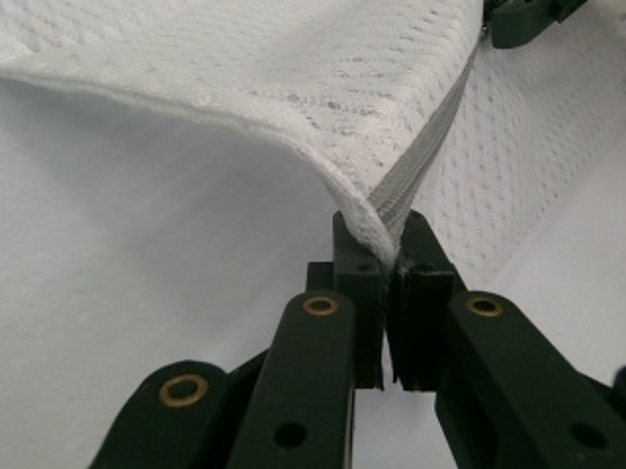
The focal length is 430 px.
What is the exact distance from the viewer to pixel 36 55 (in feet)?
0.350

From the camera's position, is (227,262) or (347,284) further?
(227,262)

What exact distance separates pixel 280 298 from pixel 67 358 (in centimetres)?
5.7

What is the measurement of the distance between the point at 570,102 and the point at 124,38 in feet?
0.649

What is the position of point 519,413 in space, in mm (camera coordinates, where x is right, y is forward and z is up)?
(25, 49, -21)

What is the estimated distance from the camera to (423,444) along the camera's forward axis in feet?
0.423

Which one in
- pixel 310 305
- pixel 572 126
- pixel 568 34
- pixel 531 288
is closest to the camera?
pixel 310 305

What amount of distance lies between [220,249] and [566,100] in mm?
183

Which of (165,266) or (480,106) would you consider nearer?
(165,266)

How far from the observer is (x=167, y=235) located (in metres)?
0.124

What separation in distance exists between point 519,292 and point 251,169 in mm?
109

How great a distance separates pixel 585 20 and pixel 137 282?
0.868 ft

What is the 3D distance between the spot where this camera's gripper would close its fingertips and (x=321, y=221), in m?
0.025

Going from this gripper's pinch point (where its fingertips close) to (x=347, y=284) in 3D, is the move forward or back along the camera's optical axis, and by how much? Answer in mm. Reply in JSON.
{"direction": "back", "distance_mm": 32}

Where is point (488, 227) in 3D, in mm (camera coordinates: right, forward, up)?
(68, 161, 3)

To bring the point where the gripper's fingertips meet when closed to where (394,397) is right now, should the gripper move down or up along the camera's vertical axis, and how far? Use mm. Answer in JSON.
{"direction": "down", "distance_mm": 49}

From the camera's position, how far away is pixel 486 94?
18.2 centimetres

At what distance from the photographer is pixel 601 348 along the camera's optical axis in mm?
163

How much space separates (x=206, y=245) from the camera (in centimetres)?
12.6

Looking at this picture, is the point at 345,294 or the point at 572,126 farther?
the point at 572,126

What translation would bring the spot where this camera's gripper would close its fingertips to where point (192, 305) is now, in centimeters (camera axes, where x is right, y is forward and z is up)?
(-4.9, 0.9, -1.8)

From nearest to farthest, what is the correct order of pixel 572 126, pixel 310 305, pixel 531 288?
pixel 310 305
pixel 531 288
pixel 572 126

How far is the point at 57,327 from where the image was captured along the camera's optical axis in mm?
109

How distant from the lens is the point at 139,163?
0.418 ft

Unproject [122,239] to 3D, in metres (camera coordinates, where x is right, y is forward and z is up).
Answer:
(-0.053, 0.120, -0.001)

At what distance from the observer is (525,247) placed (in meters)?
0.165

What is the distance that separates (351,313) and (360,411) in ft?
0.222
